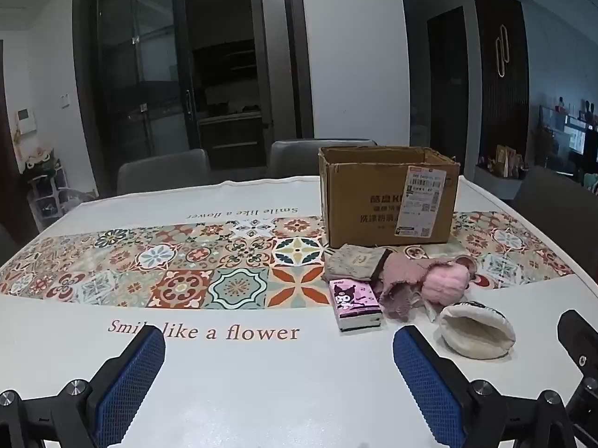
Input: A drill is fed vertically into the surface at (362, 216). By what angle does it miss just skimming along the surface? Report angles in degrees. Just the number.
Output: 1
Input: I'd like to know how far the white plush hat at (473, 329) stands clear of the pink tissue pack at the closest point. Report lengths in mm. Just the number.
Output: 66
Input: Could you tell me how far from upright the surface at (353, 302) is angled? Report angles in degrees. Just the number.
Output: 89
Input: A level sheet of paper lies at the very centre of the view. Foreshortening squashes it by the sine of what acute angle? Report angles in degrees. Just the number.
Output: 26
